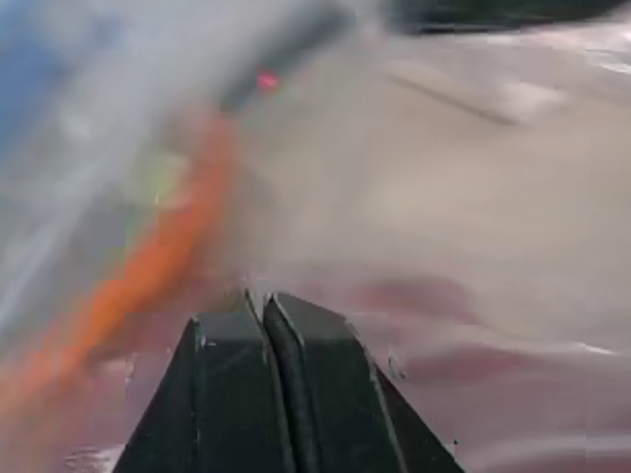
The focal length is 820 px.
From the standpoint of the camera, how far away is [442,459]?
0.234ft

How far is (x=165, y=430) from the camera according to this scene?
0.069 meters

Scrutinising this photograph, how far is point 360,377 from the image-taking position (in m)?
0.075

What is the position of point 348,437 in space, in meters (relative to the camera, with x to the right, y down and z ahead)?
(0.003, 0.016, 0.067)

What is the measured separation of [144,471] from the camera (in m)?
0.066

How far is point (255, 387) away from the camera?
7.1 centimetres

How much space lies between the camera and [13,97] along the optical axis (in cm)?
36.4

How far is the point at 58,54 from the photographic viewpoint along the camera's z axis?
0.380 metres

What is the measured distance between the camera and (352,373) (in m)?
0.075

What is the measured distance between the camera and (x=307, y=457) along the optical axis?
65 millimetres
